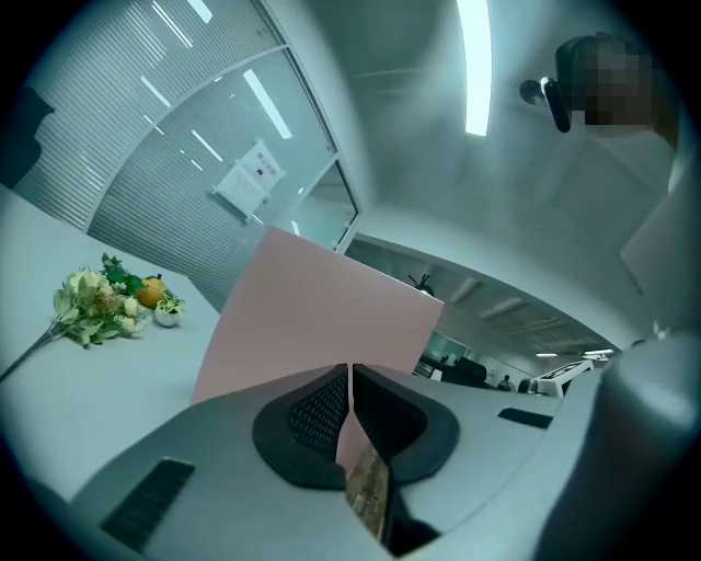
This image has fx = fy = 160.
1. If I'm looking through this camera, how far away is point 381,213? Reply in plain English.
The camera is 241 cm from point 381,213.
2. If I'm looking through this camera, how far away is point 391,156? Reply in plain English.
The camera is 207 cm from point 391,156.
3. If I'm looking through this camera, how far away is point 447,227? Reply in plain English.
The camera is 203 cm from point 447,227.
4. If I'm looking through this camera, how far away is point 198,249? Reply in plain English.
The camera is 85 cm from point 198,249.
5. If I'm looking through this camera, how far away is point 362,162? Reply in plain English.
The camera is 183 cm from point 362,162.
